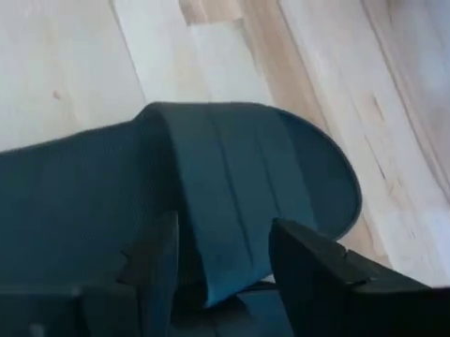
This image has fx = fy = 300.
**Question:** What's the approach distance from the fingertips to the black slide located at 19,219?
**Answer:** 24 mm

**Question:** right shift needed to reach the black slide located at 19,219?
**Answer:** no

